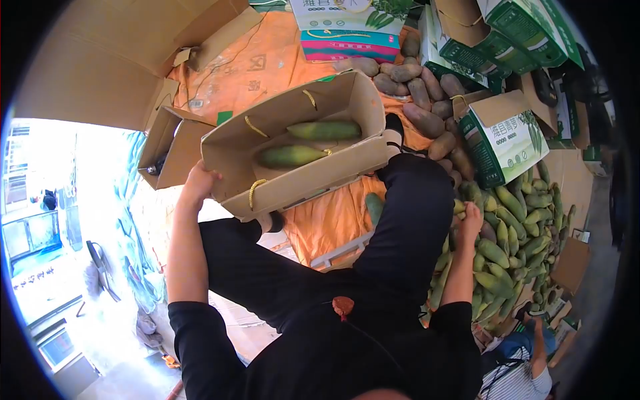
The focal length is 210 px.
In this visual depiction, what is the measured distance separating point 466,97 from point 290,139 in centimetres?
65.3

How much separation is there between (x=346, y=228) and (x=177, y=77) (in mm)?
1086

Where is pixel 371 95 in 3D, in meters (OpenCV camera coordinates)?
(0.116, -0.208, 0.363)

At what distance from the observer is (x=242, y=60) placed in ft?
2.30

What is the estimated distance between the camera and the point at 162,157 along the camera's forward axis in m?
0.60

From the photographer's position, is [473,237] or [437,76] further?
[437,76]

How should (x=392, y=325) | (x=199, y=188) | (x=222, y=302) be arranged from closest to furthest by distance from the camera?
(x=199, y=188), (x=392, y=325), (x=222, y=302)

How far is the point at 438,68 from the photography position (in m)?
0.53

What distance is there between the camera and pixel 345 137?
0.56m

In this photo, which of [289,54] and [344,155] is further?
[289,54]

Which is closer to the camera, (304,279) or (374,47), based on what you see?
(304,279)

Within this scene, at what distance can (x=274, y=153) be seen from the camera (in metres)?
0.58

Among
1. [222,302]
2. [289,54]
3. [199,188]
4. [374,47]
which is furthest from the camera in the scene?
[222,302]

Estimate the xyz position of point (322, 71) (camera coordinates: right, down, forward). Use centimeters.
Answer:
(3.2, -49.0, 67.5)

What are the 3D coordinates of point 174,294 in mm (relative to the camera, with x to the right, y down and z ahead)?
(-227, 155, 248)

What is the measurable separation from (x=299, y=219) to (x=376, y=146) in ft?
1.49

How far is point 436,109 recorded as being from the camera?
60.6 centimetres

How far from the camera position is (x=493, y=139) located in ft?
1.38

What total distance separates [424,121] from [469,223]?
364mm

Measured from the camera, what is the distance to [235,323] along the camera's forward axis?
85.4 cm

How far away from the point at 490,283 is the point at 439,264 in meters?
0.24

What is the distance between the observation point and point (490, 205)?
0.56 meters

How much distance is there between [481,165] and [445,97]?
0.930 feet
